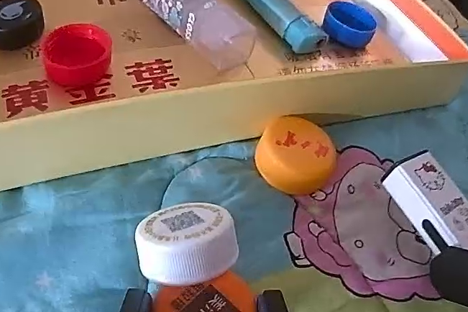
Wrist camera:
### If the red cap at 77,52 and the white cap at 185,241 were slid sideways until both sat on one line of sight from the camera, which would block the view of the other, the red cap at 77,52 or the white cap at 185,241?
The white cap

### A speaker who always confuses left and right asks for 'the right one' of the red cap at 77,52 and the plain orange cap at 294,153 in this picture. Which do they actually want, the plain orange cap at 294,153 or the red cap at 77,52?
The red cap

### In the camera's view, should the gripper head left or right to get from the teal lighter to the blue cap at 349,24?
Right

### In a swap of the teal lighter and the white cap at 185,241, is the white cap at 185,241's trip across the image toward the right or left?
Right

### If someone denied that the white cap at 185,241 is farther from the camera than the teal lighter, would they be right or wrong?
Right

### Which way do you tap the plain orange cap at 294,153, right or left in this view, to close the gap between it and the red cap at 77,52?
Left

